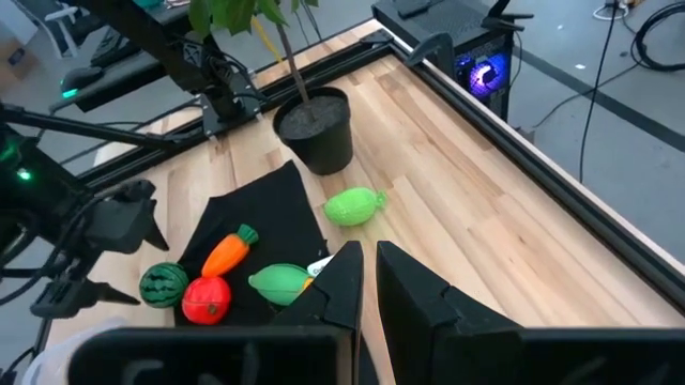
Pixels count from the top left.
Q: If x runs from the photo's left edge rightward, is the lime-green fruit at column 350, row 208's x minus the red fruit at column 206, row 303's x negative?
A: No.
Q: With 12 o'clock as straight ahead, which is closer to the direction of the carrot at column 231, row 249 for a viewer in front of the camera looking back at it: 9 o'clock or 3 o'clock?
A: 3 o'clock.
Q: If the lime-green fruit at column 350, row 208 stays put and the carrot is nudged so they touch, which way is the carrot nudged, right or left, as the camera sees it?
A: Right.
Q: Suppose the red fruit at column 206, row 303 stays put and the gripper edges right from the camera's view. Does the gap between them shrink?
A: No.
